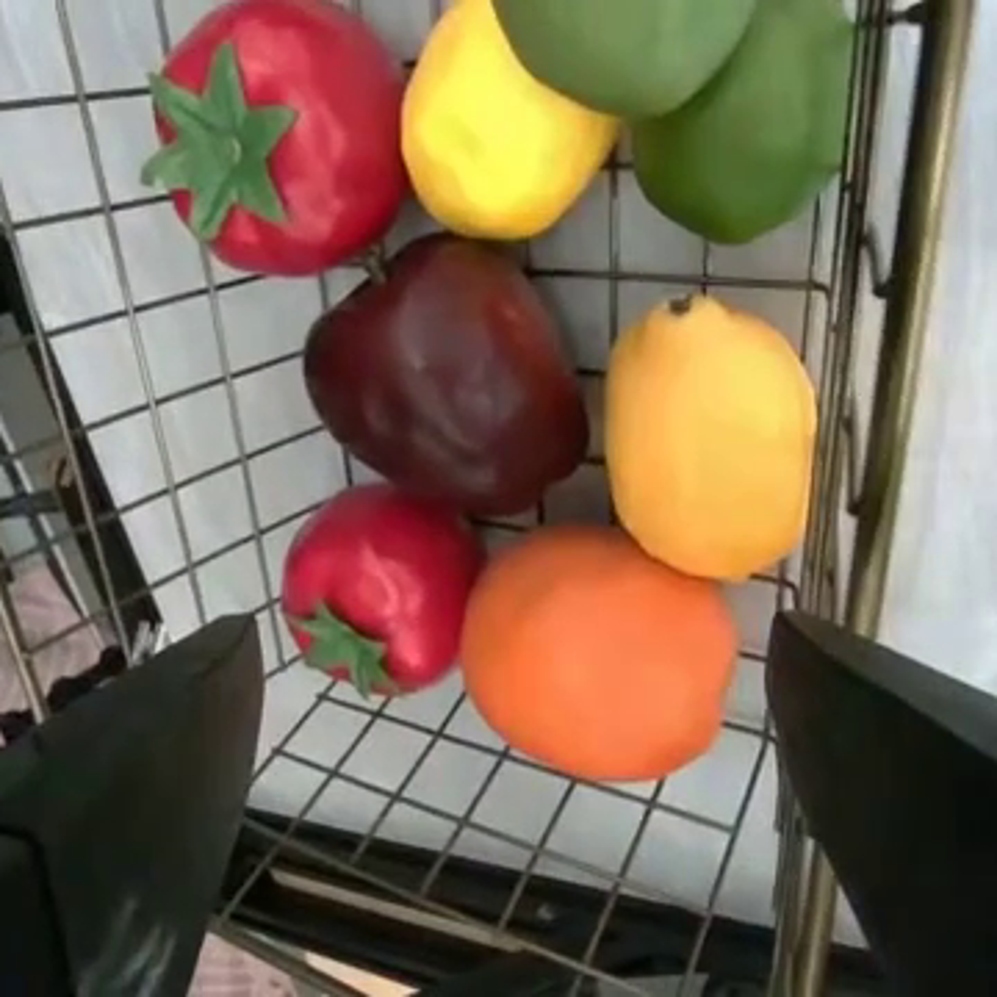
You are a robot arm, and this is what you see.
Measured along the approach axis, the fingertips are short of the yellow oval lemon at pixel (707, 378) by 10.4 cm.
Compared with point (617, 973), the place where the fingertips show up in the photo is higher.
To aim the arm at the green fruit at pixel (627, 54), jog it 2.3 cm right and 7.5 cm up.
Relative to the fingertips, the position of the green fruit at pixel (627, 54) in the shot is higher.
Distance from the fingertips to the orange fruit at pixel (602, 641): 12.5 cm.
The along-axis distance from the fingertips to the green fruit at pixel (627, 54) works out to 8.1 cm.
